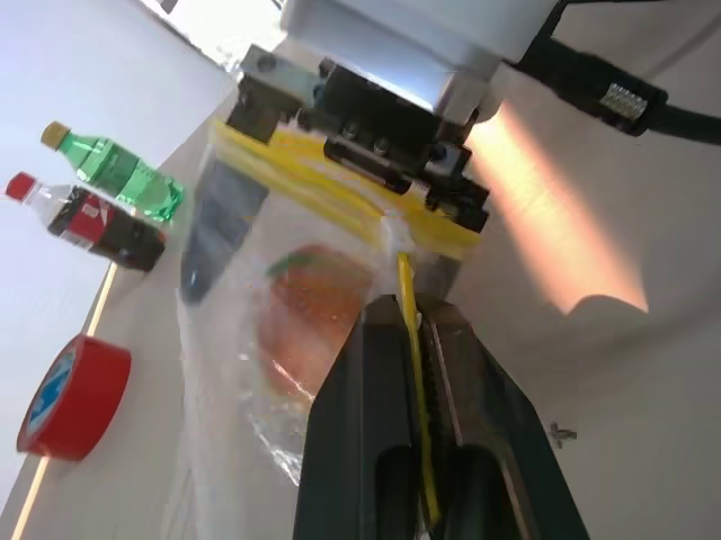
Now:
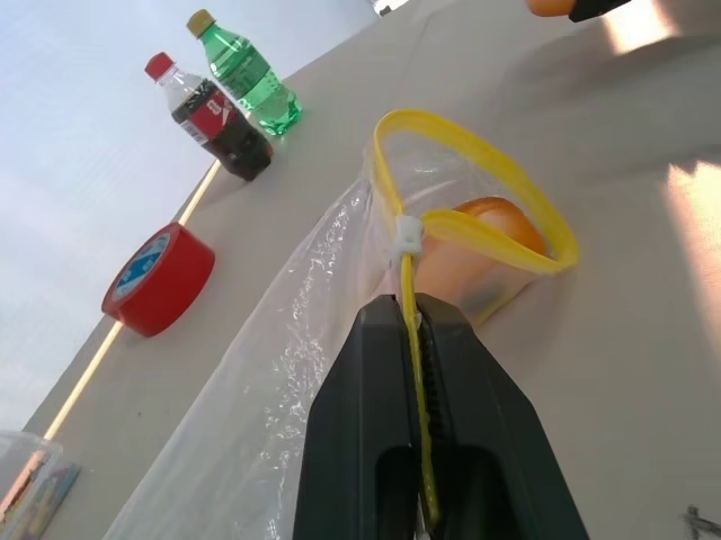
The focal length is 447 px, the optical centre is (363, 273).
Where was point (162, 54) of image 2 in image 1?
[21, 174]
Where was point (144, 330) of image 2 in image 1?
[72, 455]
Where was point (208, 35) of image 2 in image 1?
[67, 144]
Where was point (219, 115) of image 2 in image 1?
[97, 217]
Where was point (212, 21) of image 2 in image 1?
[67, 131]
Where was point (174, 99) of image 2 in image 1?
[45, 214]
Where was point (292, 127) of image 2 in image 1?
[178, 208]
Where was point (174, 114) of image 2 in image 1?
[49, 228]
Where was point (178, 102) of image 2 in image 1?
[51, 216]
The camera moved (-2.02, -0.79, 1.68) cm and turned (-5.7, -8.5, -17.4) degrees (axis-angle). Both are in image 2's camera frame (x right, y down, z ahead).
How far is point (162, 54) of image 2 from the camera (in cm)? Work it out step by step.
Same point in image 1: (21, 174)
Lens distortion: too large to triangulate
Depth by eye ≈ 49.6 cm
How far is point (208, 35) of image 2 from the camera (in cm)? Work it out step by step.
Same point in image 1: (67, 144)
Lens distortion: small
Without the rotation = (67, 144) rotated by (5.7, 8.5, 17.4) degrees = (199, 35)
Parallax in x = 199 − 208 = -9 px, too small to triangulate
Depth by eye ≈ 53.3 cm
